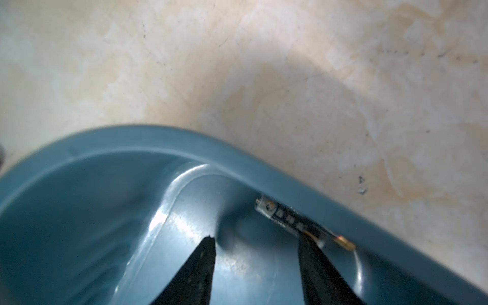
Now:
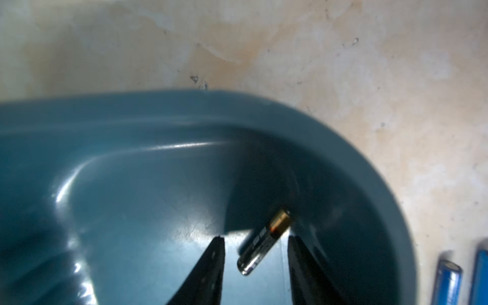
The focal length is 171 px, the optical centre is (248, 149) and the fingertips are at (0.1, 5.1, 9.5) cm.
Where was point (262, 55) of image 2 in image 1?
[419, 202]
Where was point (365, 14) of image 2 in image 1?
out of view
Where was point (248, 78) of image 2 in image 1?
[397, 210]
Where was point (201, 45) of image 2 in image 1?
[384, 162]
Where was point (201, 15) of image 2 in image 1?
[399, 144]
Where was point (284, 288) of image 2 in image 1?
out of view
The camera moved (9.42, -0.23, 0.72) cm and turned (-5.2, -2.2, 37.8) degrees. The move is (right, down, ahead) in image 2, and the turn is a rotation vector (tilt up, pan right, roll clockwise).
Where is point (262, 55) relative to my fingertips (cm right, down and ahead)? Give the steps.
Same point in image 1: (419, 202)
Lens distortion: small
Without the rotation = (419, 202) rotated by (5.2, 2.2, -37.8) degrees = (425, 66)
Disparity in x = 425 - 262 = 163 px
Pixels from centre = 425 - 248 = 177 px
Depth = (focal length * move right - pixels from centre * move ahead) / disparity = (171 * 9.42 - 177 * 0.72) / 163 = (1610.82 - 127.44) / 163 = 1483.38 / 163 = 9.1 cm
Right of the camera ~ 0.8 cm
Down from the camera ~ -4.7 cm
Offset = (right, down, depth) - fingertips = (0.8, -4.7, 9.1) - (0.1, 5.1, 9.5) = (0.7, -9.8, -0.4) cm
Between the fingers? no
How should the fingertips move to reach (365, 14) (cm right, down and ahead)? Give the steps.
Same point in image 1: out of view, so can't triangulate
Depth ~ 9.1 cm
Right of the camera ~ 6.2 cm
Down from the camera ~ -6.7 cm
Offset = (right, down, depth) - fingertips = (6.2, -6.7, 9.1) - (0.1, 5.1, 9.5) = (6.1, -11.8, -0.4) cm
Between the fingers? no
